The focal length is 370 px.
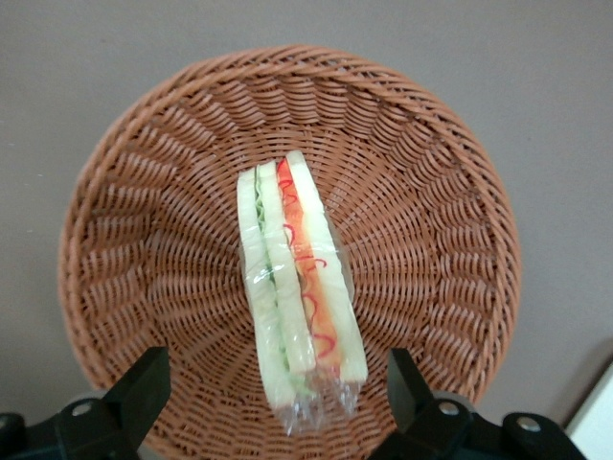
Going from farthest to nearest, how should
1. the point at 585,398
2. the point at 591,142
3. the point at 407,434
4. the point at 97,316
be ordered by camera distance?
the point at 585,398, the point at 591,142, the point at 97,316, the point at 407,434

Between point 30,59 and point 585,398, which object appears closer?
point 30,59

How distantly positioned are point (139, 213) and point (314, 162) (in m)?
0.13

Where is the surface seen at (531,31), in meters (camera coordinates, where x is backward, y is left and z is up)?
(-0.267, -0.160, 0.147)

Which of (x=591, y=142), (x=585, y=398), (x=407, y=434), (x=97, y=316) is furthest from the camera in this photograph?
(x=585, y=398)

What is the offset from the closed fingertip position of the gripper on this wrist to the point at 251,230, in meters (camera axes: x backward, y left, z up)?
(-0.040, 0.019, 0.055)

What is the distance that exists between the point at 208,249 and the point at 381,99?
15.7 centimetres

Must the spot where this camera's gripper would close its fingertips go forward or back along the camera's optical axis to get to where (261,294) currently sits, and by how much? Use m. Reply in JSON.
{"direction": "forward", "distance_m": 0.021}

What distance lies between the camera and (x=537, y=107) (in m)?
0.27

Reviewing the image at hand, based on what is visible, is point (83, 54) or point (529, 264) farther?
point (529, 264)

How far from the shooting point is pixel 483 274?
243mm

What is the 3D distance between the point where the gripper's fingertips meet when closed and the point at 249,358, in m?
0.13

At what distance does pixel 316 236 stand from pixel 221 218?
102 mm

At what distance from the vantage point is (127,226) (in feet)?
0.84

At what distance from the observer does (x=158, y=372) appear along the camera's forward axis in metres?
0.14

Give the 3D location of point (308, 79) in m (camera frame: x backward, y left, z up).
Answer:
(-0.221, 0.000, 0.093)

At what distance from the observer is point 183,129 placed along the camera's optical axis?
0.24m

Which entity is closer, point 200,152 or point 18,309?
point 200,152

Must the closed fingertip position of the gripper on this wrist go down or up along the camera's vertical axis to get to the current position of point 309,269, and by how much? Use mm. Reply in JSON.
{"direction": "up", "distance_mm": 35}

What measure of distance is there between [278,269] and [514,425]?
11.9cm

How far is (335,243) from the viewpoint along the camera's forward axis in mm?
268

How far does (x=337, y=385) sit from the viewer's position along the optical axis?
16.6 cm

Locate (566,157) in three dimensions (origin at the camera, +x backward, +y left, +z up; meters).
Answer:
(-0.279, -0.195, 0.059)

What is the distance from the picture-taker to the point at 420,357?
0.28 metres

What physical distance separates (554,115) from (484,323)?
16.5 centimetres

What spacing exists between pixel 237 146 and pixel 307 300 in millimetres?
137

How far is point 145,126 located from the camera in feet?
0.73
